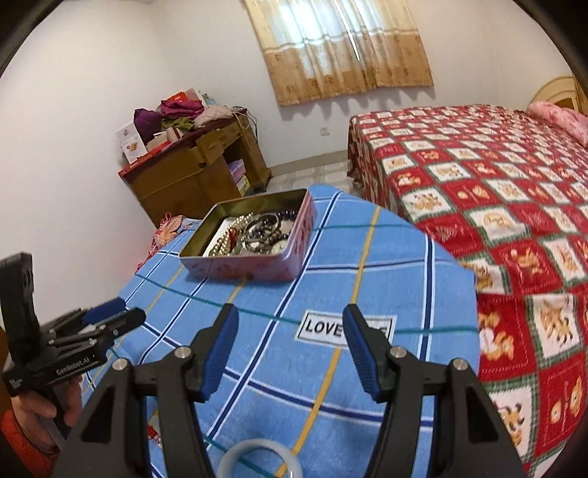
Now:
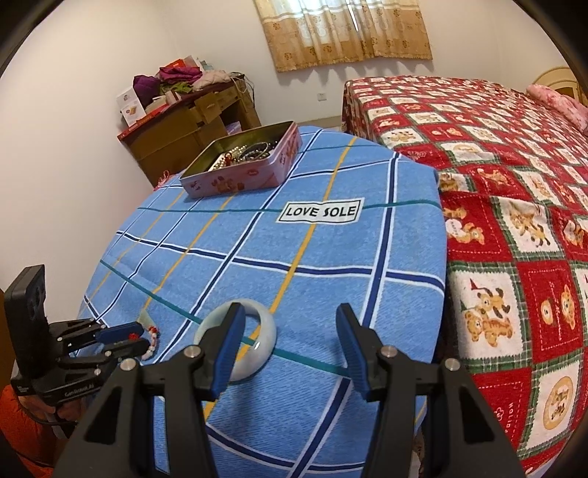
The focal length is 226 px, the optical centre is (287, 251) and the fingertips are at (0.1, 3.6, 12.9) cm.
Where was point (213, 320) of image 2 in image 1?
[236, 454]
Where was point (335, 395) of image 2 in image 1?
out of view
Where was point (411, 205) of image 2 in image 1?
[449, 334]
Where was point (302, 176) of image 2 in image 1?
[321, 271]
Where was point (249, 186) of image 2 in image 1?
[259, 277]
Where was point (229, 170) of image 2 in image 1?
[236, 260]
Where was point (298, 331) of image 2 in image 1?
[324, 476]
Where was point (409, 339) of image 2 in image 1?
out of view
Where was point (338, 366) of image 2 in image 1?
out of view
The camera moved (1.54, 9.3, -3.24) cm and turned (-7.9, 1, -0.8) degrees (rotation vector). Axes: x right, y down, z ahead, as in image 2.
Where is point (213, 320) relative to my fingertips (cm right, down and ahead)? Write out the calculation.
Match in image 1: (236, 454)
Lens distortion: too large to triangulate
Depth by eye ≈ 18.1 cm
Right of the camera ≈ -6.4 cm
Down from the camera ≈ 6.0 cm
From the fingertips = (right, down, depth) - fingertips = (-6.4, 6.0, 18.1) - (0.1, 3.6, 12.9) = (-6.5, 2.4, 5.2) cm
Would closing now pinch that exact spot? no
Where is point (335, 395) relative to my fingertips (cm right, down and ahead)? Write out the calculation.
Match in image 1: out of view, so can't triangulate
Depth by eye ≈ 11.7 cm
Right of the camera ≈ 3.0 cm
Down from the camera ≈ 9.0 cm
From the fingertips = (right, down, depth) - fingertips = (3.0, 9.0, 11.7) - (0.1, 3.6, 12.9) = (2.9, 5.4, -1.2) cm
Would closing now pinch that exact spot? no
